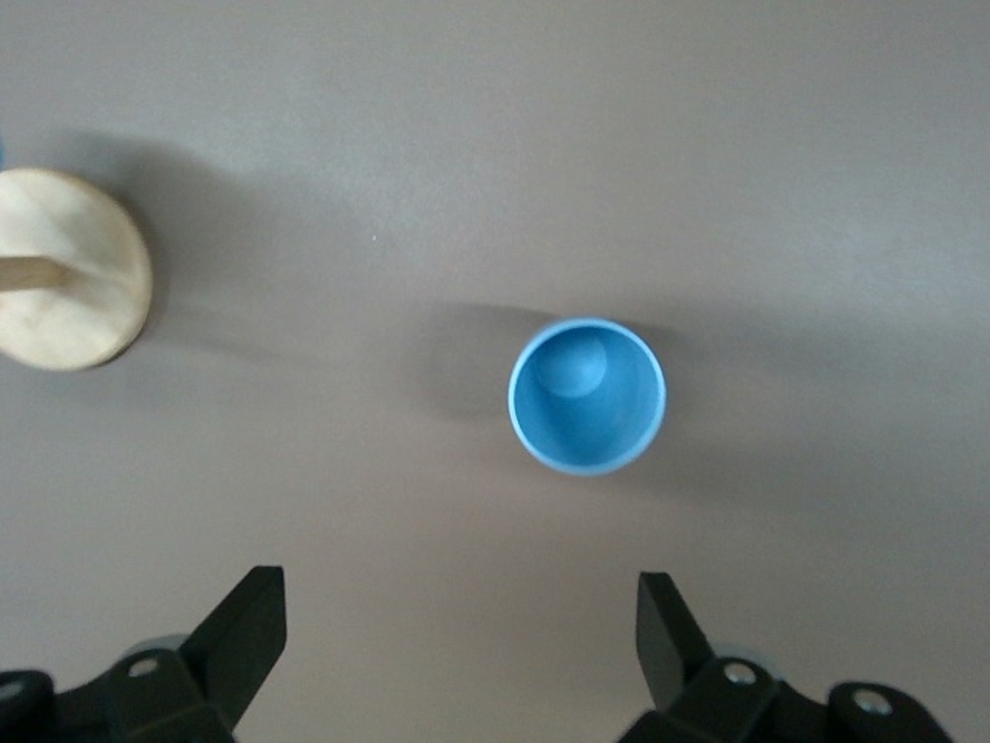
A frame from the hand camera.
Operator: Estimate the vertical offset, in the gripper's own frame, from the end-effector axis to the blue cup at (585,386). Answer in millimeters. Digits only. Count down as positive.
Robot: -35
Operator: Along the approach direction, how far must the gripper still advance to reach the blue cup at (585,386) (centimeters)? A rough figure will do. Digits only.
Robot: 25
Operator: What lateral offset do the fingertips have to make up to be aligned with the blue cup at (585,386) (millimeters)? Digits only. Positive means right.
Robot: +68
